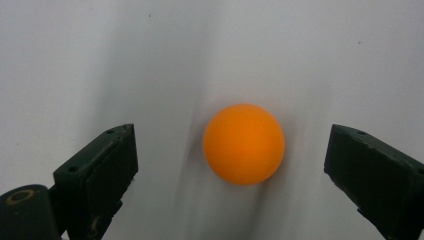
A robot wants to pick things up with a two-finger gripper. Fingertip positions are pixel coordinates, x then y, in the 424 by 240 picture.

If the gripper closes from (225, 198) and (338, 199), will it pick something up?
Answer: No

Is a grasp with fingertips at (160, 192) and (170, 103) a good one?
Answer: No

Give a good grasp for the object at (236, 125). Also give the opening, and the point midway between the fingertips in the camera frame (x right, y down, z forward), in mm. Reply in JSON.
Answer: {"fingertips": [[188, 142], [297, 138]], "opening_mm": 62, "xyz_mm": [17, 12, 124]}

